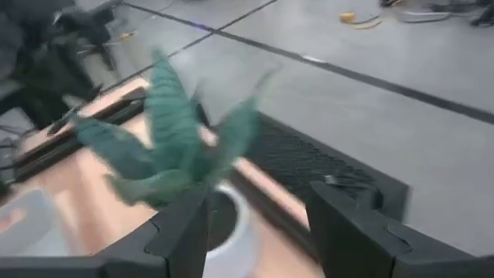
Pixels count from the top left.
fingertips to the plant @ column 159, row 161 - 8.4 in
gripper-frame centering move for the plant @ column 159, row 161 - left 3.1 in and down 2.9 in
